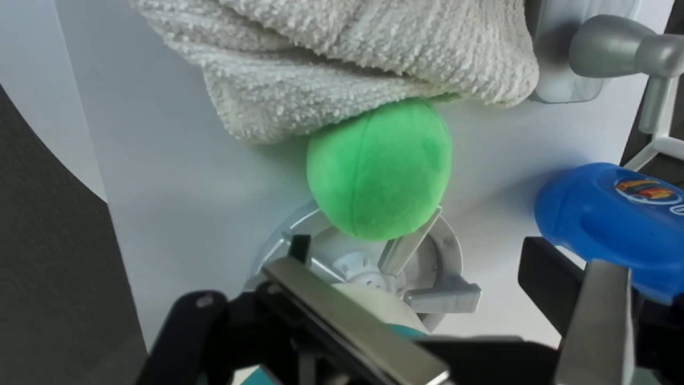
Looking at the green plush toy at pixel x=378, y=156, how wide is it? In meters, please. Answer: 0.060 m
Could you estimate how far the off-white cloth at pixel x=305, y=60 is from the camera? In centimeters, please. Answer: 14.3 cm
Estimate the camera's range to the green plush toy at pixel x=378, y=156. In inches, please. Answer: 5.9 in
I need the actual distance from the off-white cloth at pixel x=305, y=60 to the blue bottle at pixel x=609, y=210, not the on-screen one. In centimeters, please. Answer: 17.2 cm
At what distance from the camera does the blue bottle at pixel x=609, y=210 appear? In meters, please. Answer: 0.202 m
